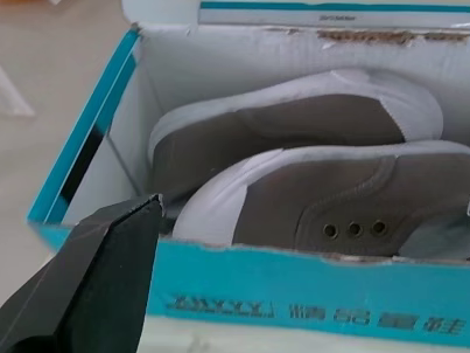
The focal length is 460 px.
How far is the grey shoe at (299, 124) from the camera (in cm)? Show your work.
True size: about 14.5 cm
Endpoints: (152, 160), (429, 93)
Size in pixels = sqrt((429 - 152)^2 + (160 - 93)^2) = 285 px
Depth = focal length * true size / size in pixels = 460 * 14.5 / 285 = 23.4 cm
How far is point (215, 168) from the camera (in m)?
0.229
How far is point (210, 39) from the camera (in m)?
0.238
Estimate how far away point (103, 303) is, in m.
0.069
